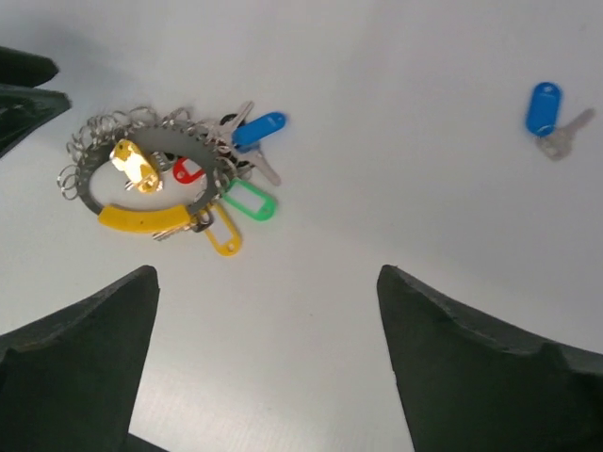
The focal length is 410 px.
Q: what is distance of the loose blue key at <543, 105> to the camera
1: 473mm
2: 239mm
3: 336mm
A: 3
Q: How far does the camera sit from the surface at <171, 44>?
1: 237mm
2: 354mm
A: 2
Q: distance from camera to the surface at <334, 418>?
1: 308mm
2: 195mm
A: 1
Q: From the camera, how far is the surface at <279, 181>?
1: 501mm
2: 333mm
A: 2
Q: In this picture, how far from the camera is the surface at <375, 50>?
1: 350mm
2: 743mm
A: 1
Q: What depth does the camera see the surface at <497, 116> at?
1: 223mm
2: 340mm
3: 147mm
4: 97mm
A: 2
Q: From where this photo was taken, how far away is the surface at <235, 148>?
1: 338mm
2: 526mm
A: 1
